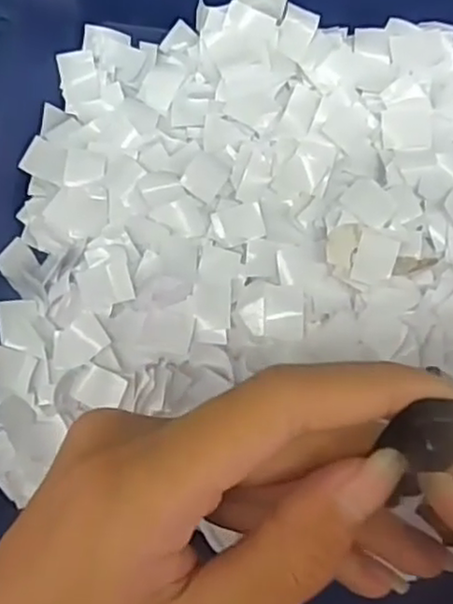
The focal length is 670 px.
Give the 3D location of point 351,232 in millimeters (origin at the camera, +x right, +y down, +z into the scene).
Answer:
(48, -27, 256)

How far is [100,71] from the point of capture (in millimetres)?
276

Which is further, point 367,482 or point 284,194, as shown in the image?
point 284,194

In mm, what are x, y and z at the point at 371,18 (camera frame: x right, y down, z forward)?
(58, -113, 265)

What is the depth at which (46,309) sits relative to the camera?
0.26 meters

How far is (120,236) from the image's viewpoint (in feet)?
0.85

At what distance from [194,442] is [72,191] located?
0.499 ft

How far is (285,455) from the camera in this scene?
16.0 cm

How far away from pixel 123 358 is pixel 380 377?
0.408 feet

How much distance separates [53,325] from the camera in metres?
0.26

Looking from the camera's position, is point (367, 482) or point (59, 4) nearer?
point (367, 482)

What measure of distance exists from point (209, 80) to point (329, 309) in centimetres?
10.4

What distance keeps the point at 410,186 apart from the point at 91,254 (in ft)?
0.41

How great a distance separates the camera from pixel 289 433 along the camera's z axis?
14.3cm

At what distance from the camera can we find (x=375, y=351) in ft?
0.83

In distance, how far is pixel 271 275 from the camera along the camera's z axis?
0.26 metres

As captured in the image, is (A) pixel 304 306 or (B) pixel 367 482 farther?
(A) pixel 304 306

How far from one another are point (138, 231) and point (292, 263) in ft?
0.20

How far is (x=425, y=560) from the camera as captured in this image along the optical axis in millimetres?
181

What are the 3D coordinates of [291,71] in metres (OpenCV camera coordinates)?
(0.026, -0.093, 0.268)

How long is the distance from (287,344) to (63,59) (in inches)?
5.81
